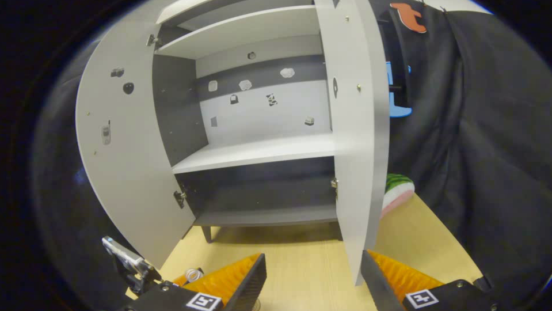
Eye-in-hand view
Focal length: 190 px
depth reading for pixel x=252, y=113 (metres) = 0.69
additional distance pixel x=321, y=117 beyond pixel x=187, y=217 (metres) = 0.10
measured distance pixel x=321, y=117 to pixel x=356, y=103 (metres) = 0.48
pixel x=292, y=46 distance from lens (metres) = 0.58
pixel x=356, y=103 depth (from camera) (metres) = 0.19
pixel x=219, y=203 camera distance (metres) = 0.68
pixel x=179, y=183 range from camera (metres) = 0.54
